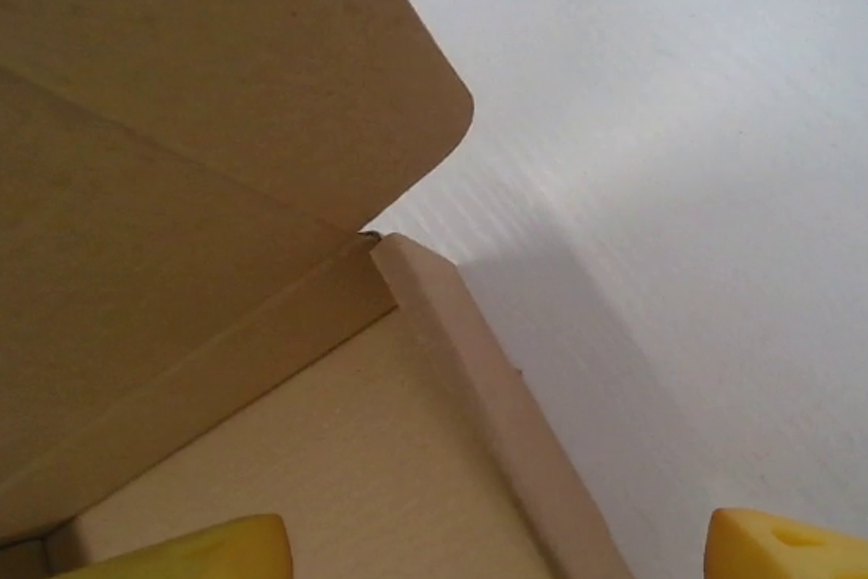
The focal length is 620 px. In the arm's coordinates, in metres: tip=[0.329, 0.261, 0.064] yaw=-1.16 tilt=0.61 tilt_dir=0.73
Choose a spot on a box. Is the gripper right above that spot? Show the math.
Box: pixel (211, 102)
Where the gripper would land: (541, 489)
Gap right in the image: about -0.020 m
Gap up in the image: about 0.052 m
Image right, in the arm's axes = (cos(yaw), sin(yaw)) = (cos(-1.16), sin(-1.16)) = (0.399, -0.917)
Image up, in the arm's axes = (-sin(yaw), cos(yaw)) = (0.917, 0.399)
Move = gap right * image right + gap up * image up = -0.020 * (0.399, -0.917) + 0.052 * (0.917, 0.399) = (0.040, 0.039) m
Target = tip + move = (0.329, 0.261) + (0.040, 0.039) = (0.369, 0.300) m
Length of the move = sqrt(0.040^2 + 0.039^2) = 0.056 m
Lined up (within 0.02 m)? 0.056 >= 0.02, so no
